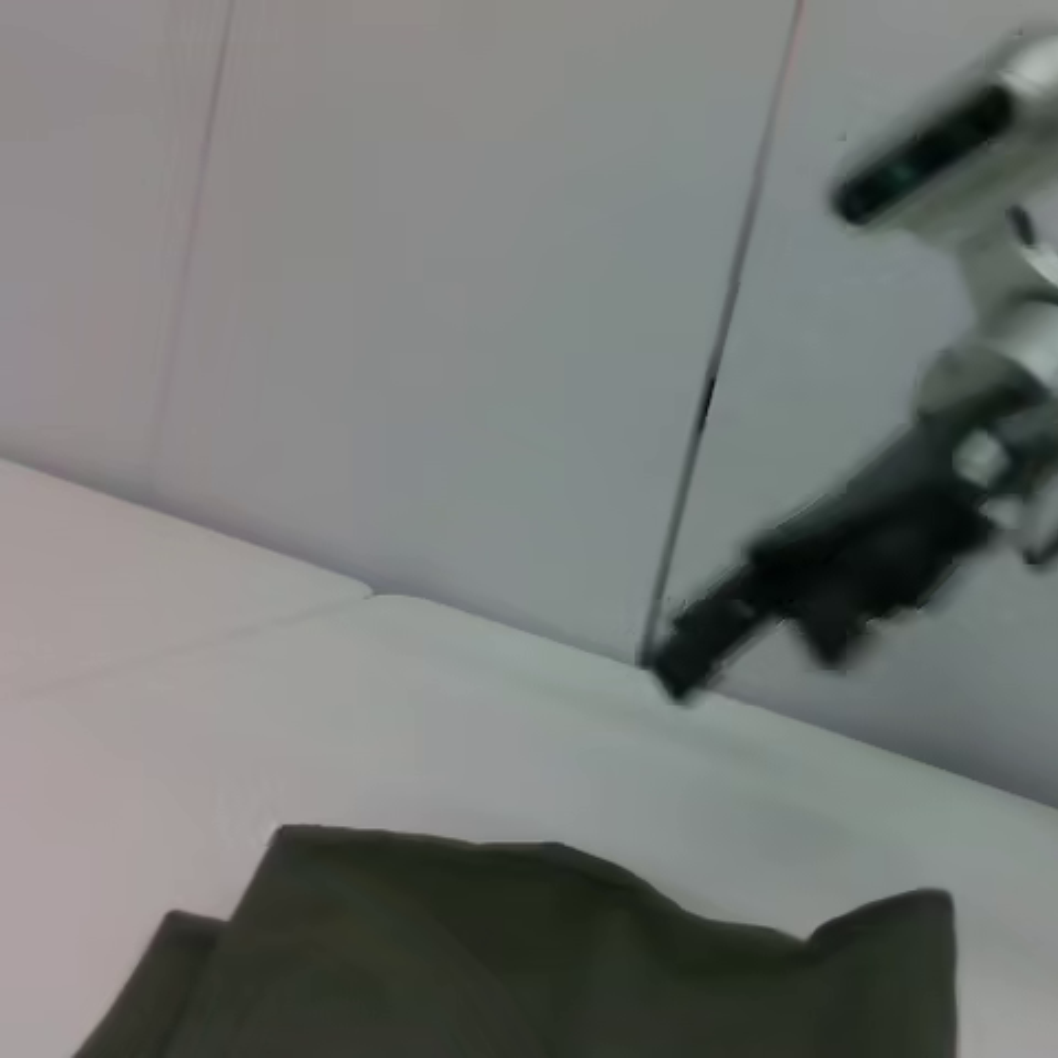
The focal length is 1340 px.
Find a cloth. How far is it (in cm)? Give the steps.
Position in the image: (364, 946)
Edges: (217, 942), (953, 942)
Span in pixels = 953 − 217 = 736 px
Real span ≈ 25.4 cm
Distance from the camera = focal length × real span ÷ span in pixels = 1340 × 25.4 ÷ 736 = 46.2 cm
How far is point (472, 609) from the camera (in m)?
0.834
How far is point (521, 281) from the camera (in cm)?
78.5
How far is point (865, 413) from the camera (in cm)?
74.8
